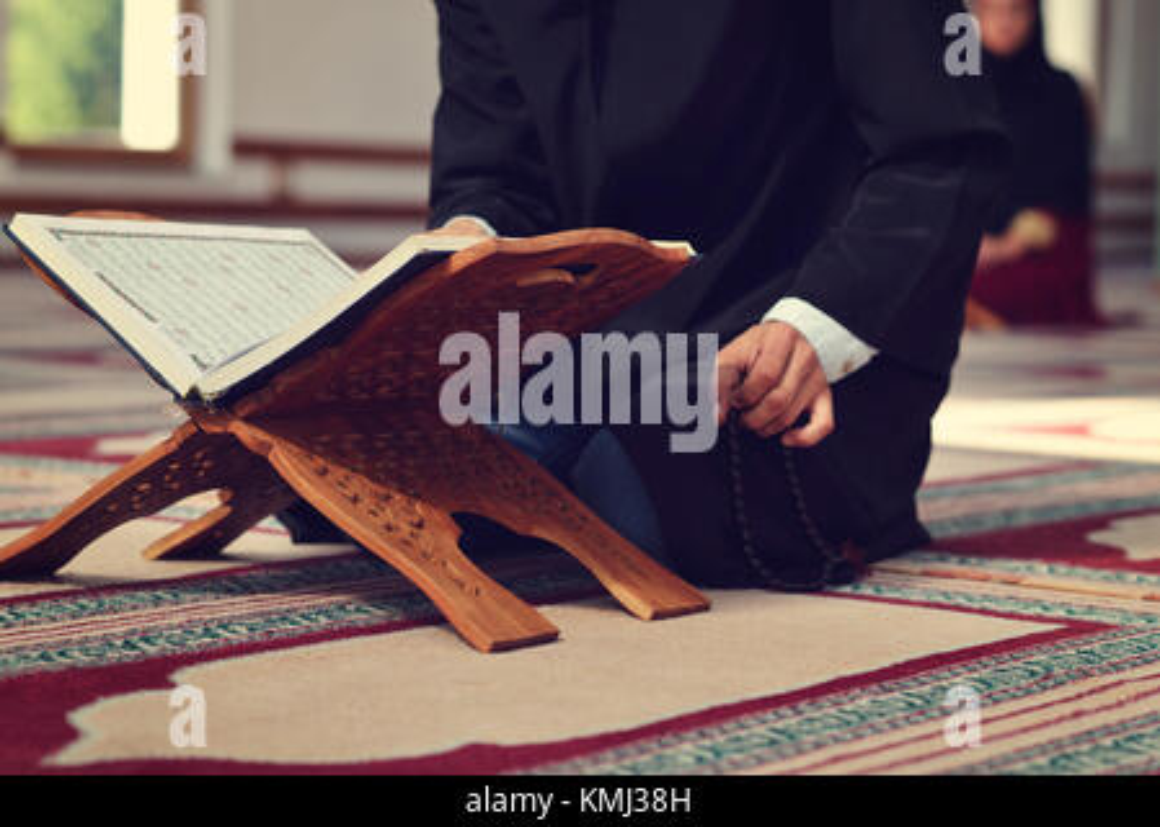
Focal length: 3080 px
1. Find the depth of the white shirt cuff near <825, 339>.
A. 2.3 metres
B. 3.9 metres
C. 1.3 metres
A
